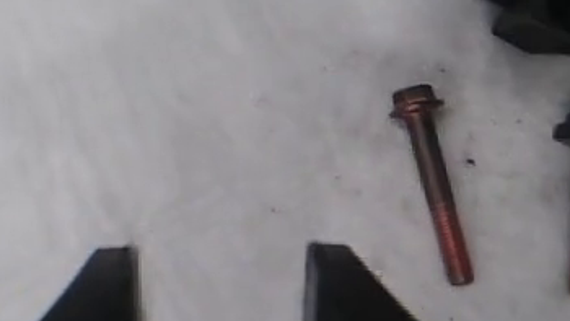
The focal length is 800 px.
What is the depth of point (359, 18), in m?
0.323
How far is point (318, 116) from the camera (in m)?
0.312
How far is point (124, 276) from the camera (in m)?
0.104
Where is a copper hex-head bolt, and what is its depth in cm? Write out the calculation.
Location: (417, 101)
Edges: (412, 86), (448, 280)
Size in the image = √((448 − 412)² + (280 − 86)²) = 197 px
Real size ≈ 7.2 cm
Depth = focal length × real size ÷ size in the image = 800 × 7.2 ÷ 197 = 29.2 cm
